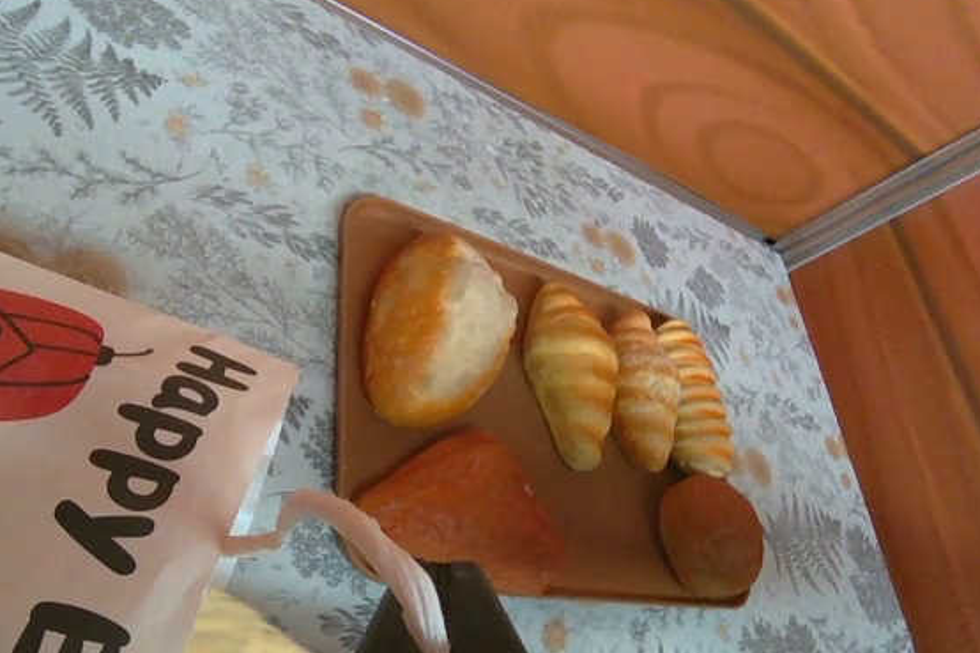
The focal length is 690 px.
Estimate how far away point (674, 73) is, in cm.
71.3
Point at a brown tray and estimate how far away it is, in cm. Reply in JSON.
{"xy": [372, 241], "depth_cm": 48.3}
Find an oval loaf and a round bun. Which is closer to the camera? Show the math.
Oval loaf: at (439, 330), depth ≈ 41.1 cm
Round bun: at (710, 535), depth ≈ 50.8 cm
Depths: 41.1 < 50.8
Closer: oval loaf
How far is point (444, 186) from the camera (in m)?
0.565
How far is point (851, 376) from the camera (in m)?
0.862
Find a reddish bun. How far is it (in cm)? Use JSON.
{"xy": [459, 501], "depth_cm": 39.4}
